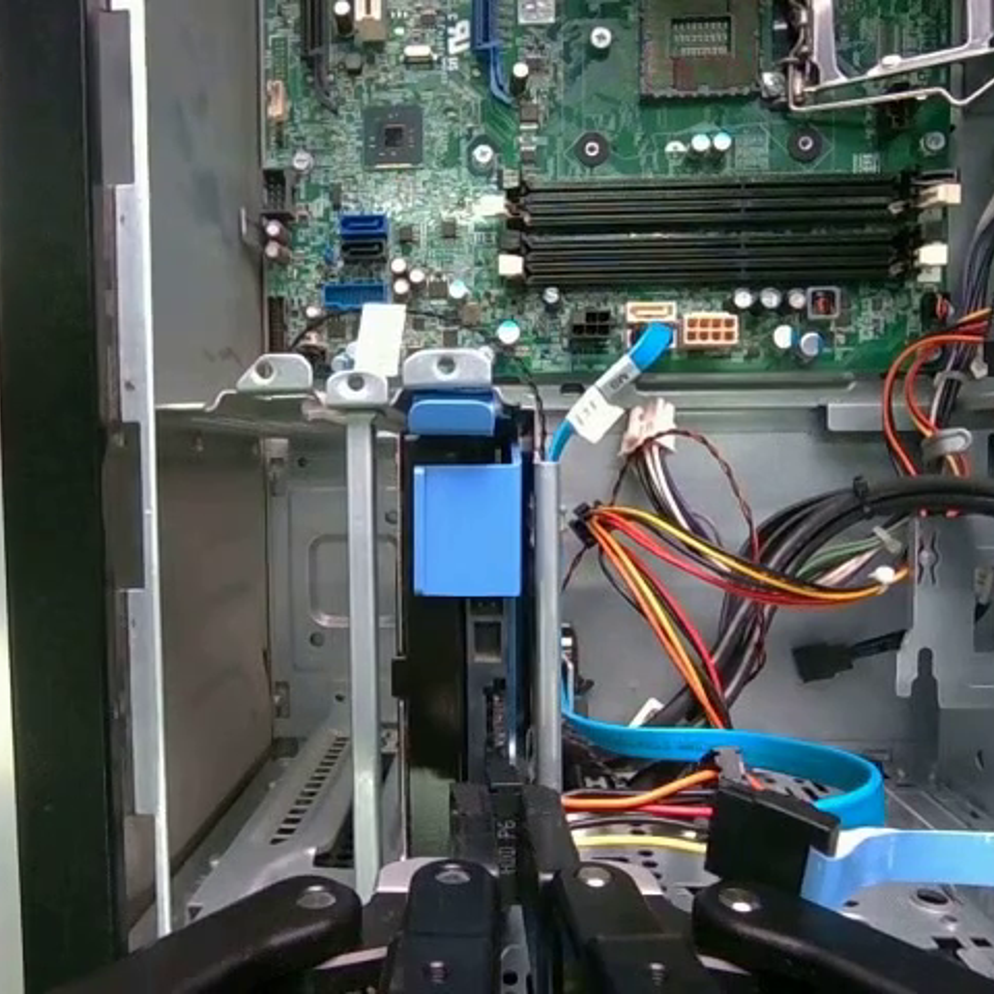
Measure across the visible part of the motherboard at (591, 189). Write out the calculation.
Physical size ≈ 23.1 cm
Edges: (266, 189), (924, 189)
Size in the image = 924 − 266 = 658 px
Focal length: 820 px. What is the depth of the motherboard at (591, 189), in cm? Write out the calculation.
Distance from the camera = focal length × physical size ÷ size in the image = 820 × 23.1 ÷ 658 = 28.8 cm
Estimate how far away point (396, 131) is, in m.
0.297
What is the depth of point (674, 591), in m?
0.304
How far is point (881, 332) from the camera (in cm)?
29.2
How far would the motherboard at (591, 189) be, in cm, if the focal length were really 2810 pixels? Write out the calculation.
Distance from the camera = focal length × physical size ÷ size in the image = 2810 × 23.1 ÷ 658 = 98.6 cm
